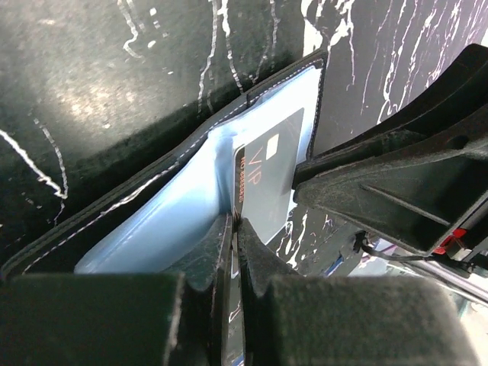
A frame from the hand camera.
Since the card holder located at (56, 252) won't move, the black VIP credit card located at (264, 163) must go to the left in the image to meet it.
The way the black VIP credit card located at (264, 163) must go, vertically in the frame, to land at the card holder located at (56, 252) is down.
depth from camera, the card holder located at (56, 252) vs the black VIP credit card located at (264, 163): closer
